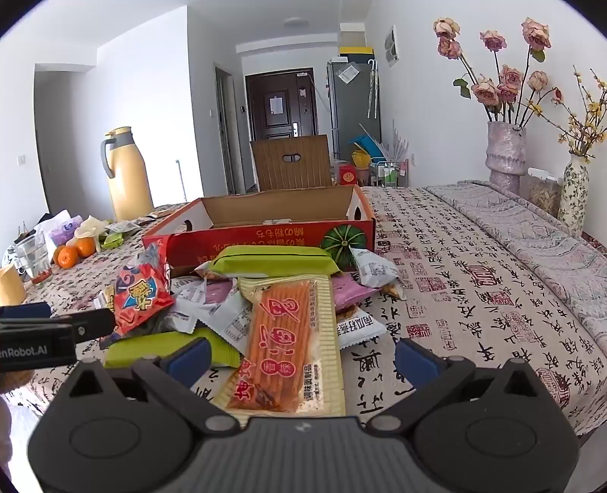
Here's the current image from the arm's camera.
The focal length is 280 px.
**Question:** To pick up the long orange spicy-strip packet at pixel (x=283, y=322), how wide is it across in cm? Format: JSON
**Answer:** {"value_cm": 5.0}

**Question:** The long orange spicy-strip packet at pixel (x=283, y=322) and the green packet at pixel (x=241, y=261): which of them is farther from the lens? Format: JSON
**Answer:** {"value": "green packet"}

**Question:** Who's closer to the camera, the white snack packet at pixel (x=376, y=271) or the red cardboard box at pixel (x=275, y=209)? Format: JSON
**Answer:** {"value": "white snack packet"}

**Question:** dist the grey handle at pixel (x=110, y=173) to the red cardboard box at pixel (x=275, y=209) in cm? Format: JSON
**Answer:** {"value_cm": 57.1}

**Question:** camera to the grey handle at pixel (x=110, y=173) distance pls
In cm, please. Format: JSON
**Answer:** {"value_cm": 67.3}

